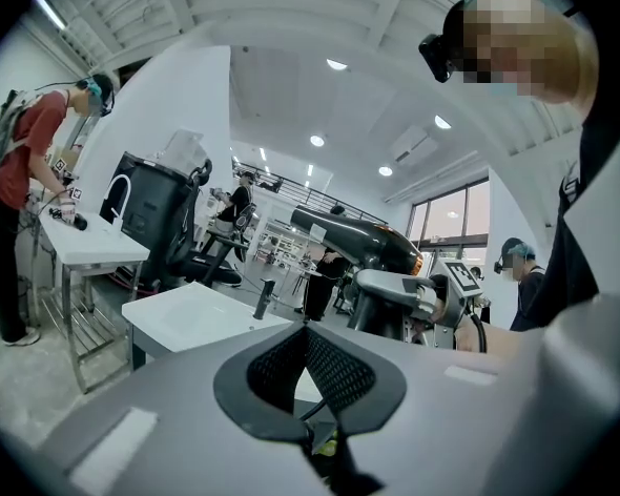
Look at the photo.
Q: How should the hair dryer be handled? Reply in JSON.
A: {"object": "hair dryer", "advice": ["grip it firmly by the handle", "keep the air vents clear", "keep it away from water"]}
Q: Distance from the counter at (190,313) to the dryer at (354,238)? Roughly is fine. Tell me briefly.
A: From the dryer at (354,238) to the counter at (190,313) it is 57cm.
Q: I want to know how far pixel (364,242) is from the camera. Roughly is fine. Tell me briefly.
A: In this image, the depth of pixel (364,242) is roughly 24cm.
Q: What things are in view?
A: Hair dryer, white tables, faucet, people, windows, ceiling lights
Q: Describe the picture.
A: A wide-angle view of a bright white workshop where people wearing head-mounted gear stand around white tables, with a dark hair dryer held up near the middle.
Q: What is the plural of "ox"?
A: Oxen
